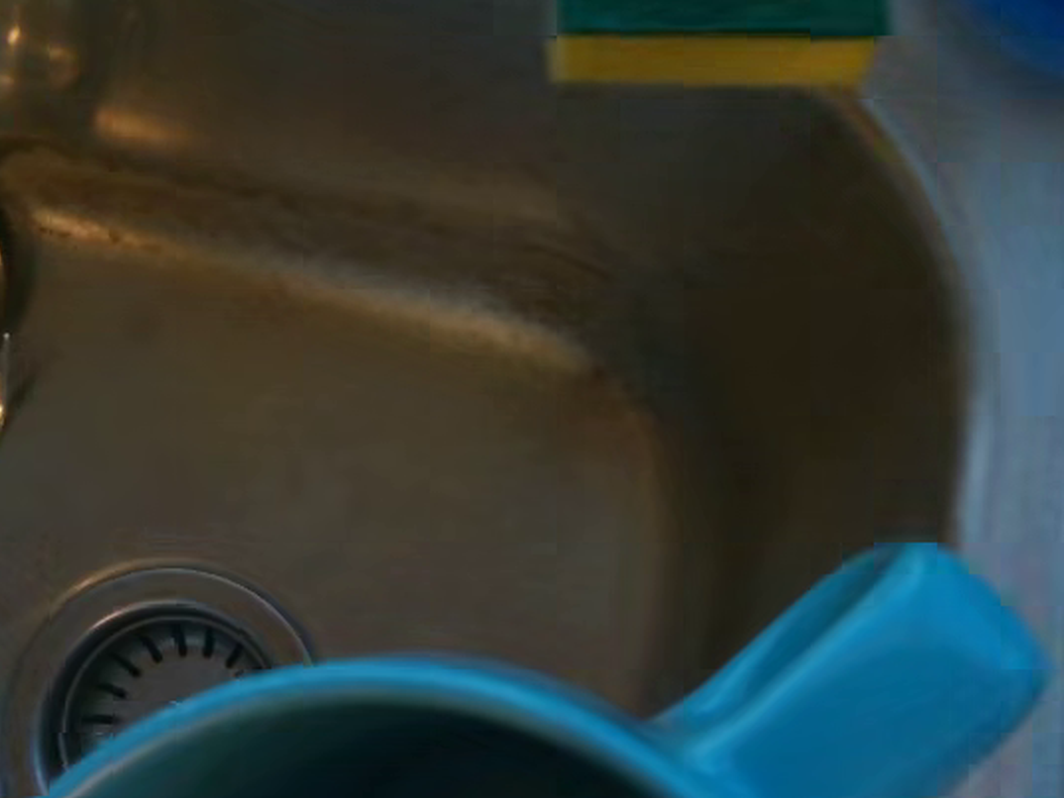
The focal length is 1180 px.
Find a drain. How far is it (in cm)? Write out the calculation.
Location: (159, 660)
Opposite edges: (60, 713), (231, 628)
Span in pixels = sqrt((231 - 60)**2 + (713 - 628)**2) = 191 px
Real span ~ 6.8 cm
Depth = focal length * real span / span in pixels = 1180 * 6.8 / 191 = 42.0 cm
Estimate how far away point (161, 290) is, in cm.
43.8
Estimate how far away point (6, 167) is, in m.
0.440
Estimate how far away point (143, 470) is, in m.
0.426
